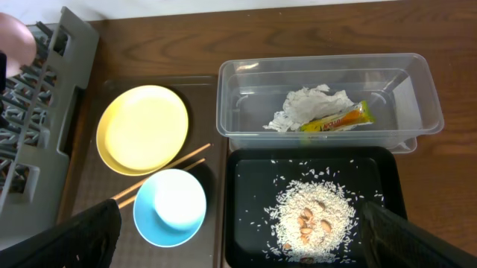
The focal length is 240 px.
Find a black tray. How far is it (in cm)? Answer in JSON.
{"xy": [368, 175], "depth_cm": 40.9}
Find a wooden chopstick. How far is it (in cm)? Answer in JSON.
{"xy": [206, 146], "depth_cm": 46.0}
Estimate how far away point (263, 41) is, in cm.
53.1
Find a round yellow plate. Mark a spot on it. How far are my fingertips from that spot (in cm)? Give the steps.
Where the fingertips would meet: at (235, 221), depth ≈ 9.5 cm
Round yellow plate: at (143, 126), depth ≈ 48.8 cm
Forward = object depth − fingertip depth = 48.8 − 9.5 = 39.3 cm
Right of the fingertips ≈ -18.8 cm
Down from the fingertips ≈ -4.8 cm
Total distance = √(forward² + right² + down²) = √(39.3² + (-18.8)² + (-4.8)²) = 43.8 cm
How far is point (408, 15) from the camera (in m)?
0.51
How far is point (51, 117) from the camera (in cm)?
45.1
